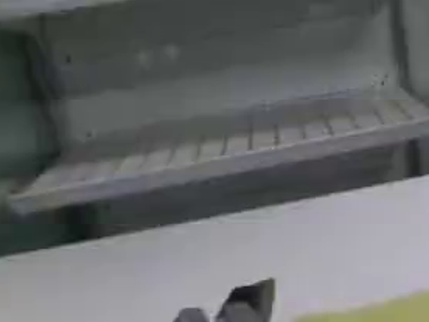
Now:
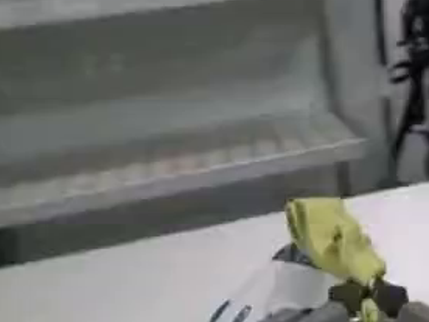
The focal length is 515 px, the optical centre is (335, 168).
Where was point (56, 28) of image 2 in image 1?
[133, 7]
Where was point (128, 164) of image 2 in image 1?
[204, 140]
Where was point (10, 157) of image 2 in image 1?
[90, 134]
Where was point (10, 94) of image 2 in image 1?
[90, 72]
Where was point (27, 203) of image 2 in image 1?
[112, 177]
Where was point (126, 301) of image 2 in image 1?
[236, 272]
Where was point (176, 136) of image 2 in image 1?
[248, 113]
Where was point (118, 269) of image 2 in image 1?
[222, 241]
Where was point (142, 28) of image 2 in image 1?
[215, 5]
